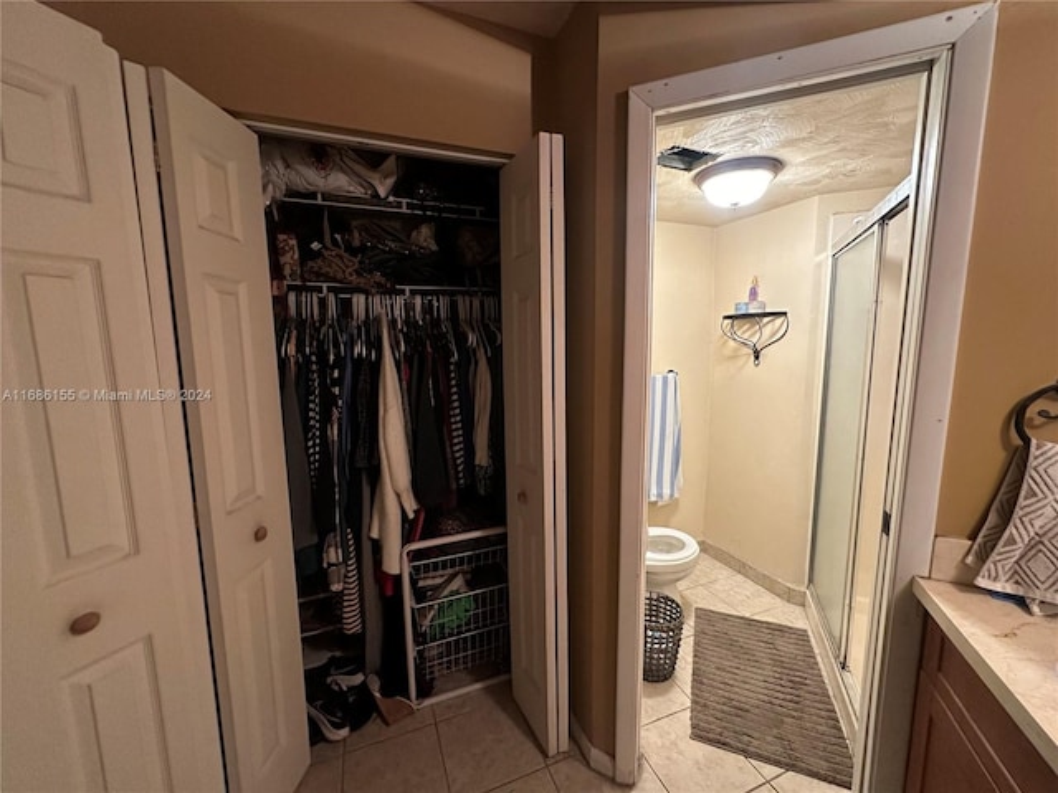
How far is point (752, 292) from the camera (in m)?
2.439
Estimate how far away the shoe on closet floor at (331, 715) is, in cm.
159.0
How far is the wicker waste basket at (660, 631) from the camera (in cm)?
182.5
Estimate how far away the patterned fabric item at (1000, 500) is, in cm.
95.4
